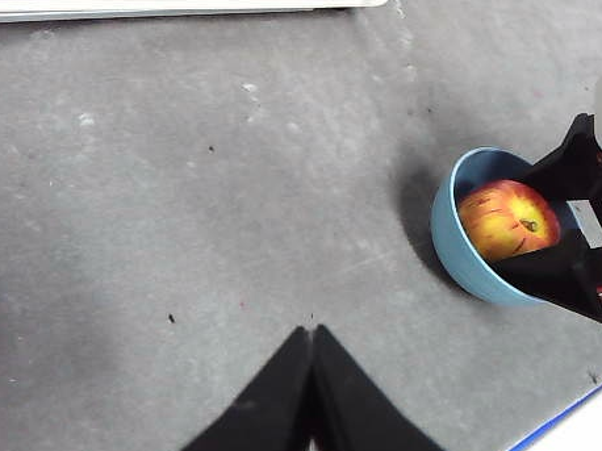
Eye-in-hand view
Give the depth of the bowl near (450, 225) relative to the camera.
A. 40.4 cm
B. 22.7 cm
A

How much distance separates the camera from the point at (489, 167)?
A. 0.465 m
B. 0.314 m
A

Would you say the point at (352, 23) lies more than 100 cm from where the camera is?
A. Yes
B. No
B

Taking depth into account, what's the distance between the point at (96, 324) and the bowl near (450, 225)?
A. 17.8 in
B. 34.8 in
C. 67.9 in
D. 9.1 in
D

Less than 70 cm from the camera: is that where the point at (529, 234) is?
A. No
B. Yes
B

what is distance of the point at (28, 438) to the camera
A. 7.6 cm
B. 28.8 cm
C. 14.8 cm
B

